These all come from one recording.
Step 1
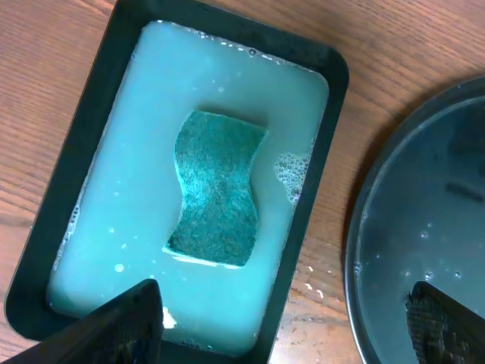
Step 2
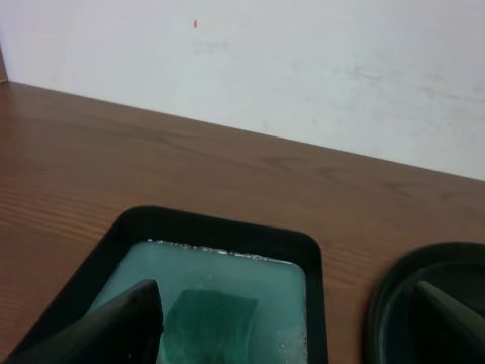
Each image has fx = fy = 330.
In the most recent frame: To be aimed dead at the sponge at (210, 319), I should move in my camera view down.
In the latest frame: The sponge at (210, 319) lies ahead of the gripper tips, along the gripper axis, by 9.8 centimeters.
